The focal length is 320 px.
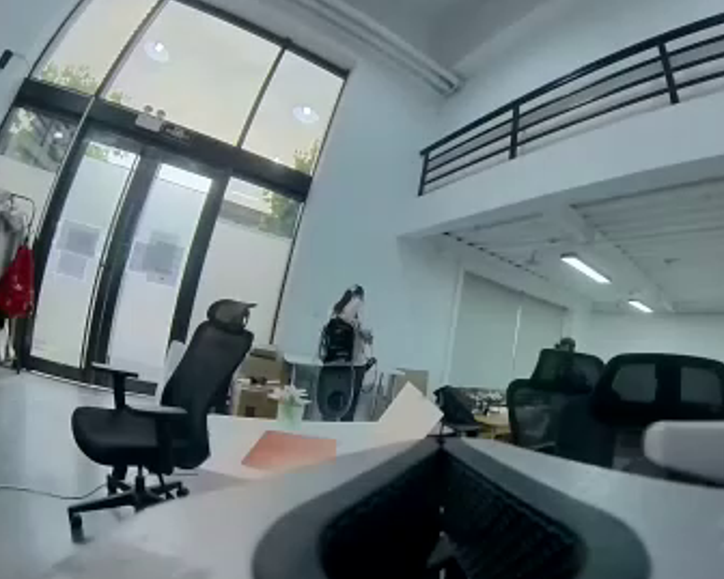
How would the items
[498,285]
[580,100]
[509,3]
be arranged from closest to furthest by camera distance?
1. [580,100]
2. [509,3]
3. [498,285]

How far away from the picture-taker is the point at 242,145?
11.405ft

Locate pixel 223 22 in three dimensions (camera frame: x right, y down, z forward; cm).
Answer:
(-188.2, -324.9, 332.0)

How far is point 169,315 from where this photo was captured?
3.20m

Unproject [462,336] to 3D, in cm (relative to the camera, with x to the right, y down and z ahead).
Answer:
(139.9, 68.5, 440.8)

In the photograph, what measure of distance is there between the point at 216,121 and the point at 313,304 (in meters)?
2.32

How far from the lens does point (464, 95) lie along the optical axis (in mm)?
3763

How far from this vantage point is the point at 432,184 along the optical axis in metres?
3.90

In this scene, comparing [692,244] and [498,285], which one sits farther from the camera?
[498,285]

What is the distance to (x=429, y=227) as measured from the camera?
348.6 cm

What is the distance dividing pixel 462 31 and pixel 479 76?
2.642 feet

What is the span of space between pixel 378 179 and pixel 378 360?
2212 mm

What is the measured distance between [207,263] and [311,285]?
111.5 cm

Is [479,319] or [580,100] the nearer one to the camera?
[580,100]

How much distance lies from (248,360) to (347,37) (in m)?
4.00

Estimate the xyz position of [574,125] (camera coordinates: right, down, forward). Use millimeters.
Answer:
(1738, -1405, 2165)

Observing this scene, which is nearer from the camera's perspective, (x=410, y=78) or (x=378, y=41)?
(x=378, y=41)

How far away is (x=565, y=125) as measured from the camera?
2189 millimetres

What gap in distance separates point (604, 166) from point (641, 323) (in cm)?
425.7

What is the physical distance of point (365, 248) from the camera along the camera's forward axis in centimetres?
382.9

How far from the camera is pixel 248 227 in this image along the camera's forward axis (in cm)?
357.1

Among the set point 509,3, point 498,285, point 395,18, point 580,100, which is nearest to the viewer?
point 580,100

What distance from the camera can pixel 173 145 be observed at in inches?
123.80
